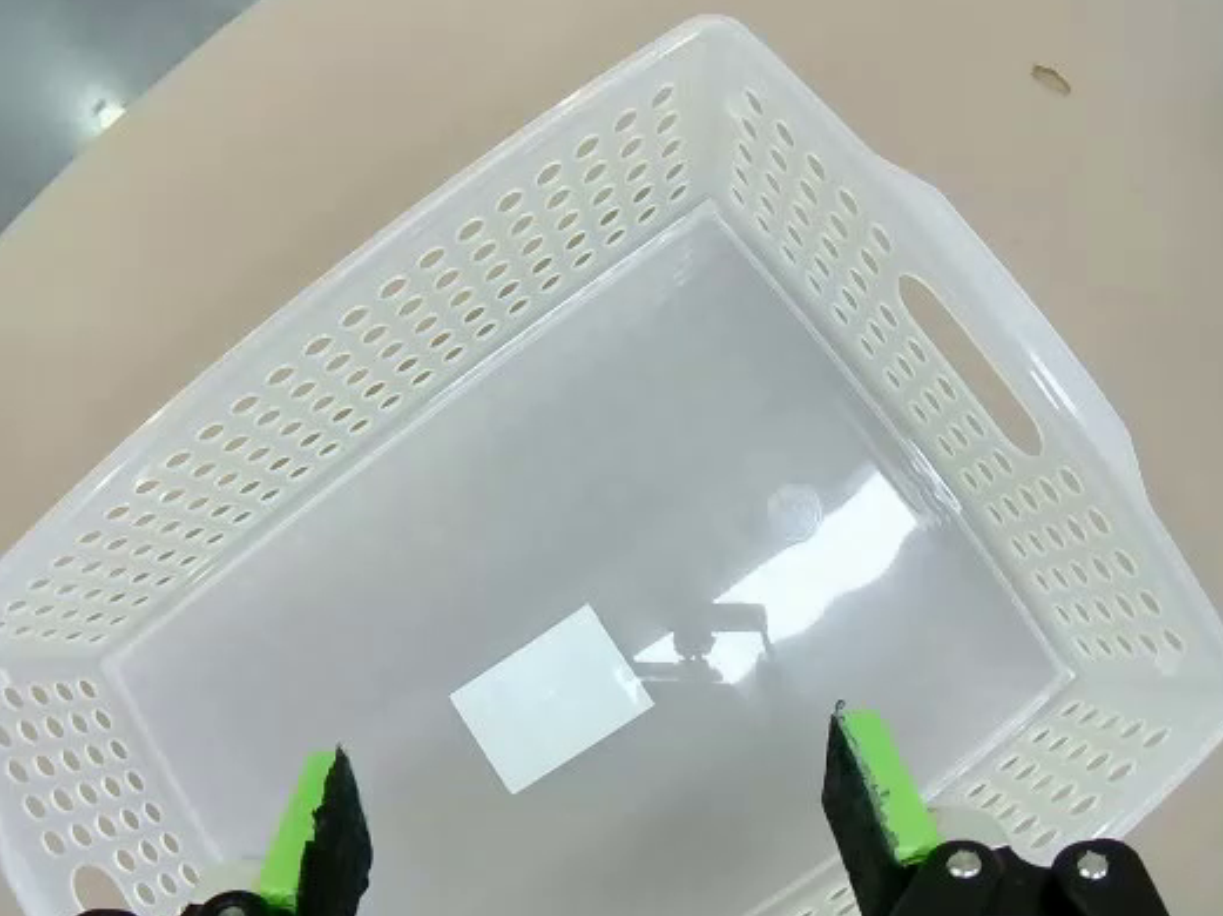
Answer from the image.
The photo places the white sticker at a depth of 0.241 meters.
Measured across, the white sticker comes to 0.034 meters.
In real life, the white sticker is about 0.050 meters long.
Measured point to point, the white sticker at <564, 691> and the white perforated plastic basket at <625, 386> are 0.091 meters apart.
